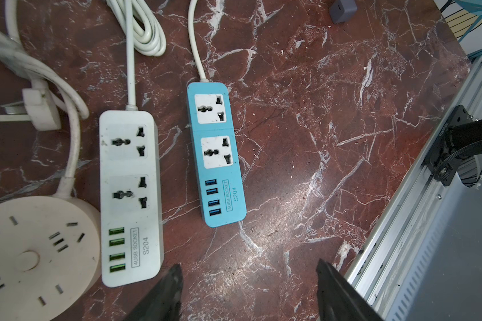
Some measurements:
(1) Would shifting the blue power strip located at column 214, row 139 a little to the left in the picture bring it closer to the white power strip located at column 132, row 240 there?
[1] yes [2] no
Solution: 1
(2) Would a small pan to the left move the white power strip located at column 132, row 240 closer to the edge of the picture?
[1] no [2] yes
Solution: 1
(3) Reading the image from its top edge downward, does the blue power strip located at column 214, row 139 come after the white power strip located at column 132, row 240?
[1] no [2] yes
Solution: 1
